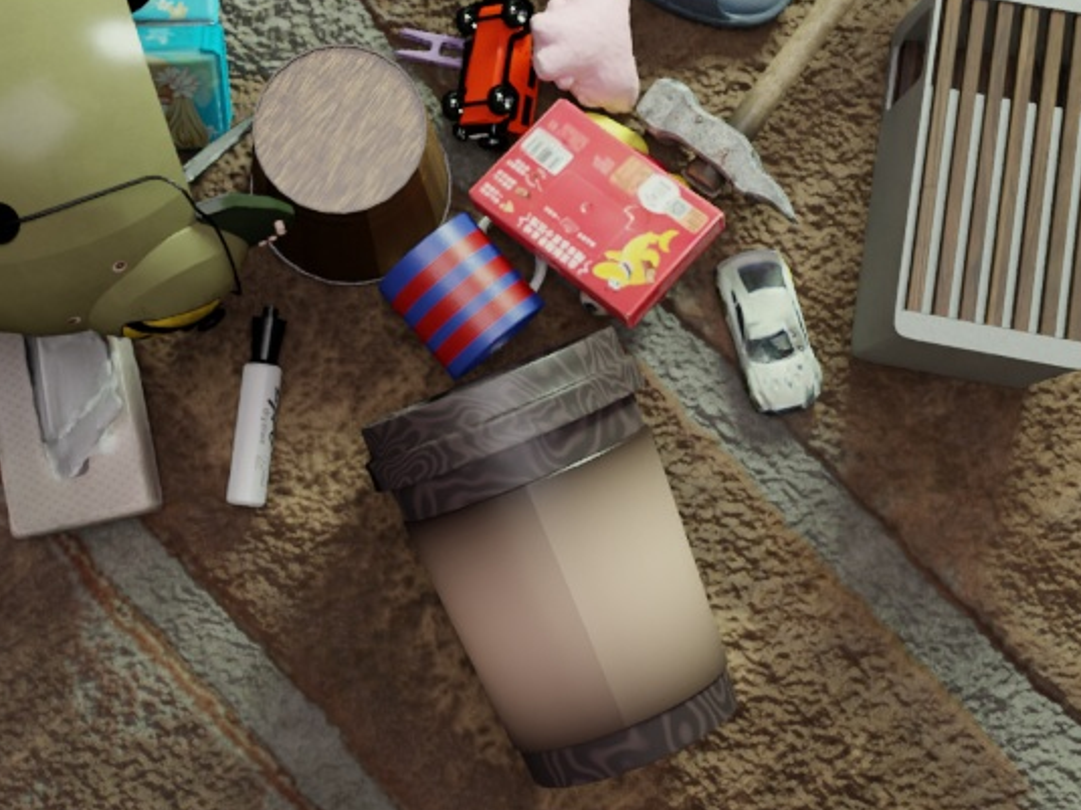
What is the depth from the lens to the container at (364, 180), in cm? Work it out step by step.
Edges: (351, 46), (351, 286)
Real size across the line of sight: about 14.7 cm
Size in pixels = 286 - 46 = 240 px
Focal length: about 1850 px
Distance from the camera = focal length * real size / size in pixels = 1850 * 14.7 / 240 = 113.3 cm
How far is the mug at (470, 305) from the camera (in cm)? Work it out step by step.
Edges: (418, 243), (504, 345)
Real size across the line of sight: about 8.5 cm
Size in pixels = sqrt((504 - 418)^2 + (345 - 243)^2) = 133 px
Distance from the camera = focal length * real size / size in pixels = 1850 * 8.5 / 133 = 118.2 cm
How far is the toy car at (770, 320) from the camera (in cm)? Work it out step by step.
Edges: (743, 251), (794, 410)
Real size across the line of sight: about 10.6 cm
Size in pixels = sqrt((794 - 743)^2 + (410 - 251)^2) = 167 px
Distance from the camera = focal length * real size / size in pixels = 1850 * 10.6 / 167 = 117.4 cm
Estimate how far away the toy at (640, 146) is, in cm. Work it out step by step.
Edges: (605, 112), (599, 310)
Real size across the line of sight: about 12.7 cm
Size in pixels = sqrt((605 - 599)^2 + (310 - 112)^2) = 198 px
Distance from the camera = focal length * real size / size in pixels = 1850 * 12.7 / 198 = 118.7 cm
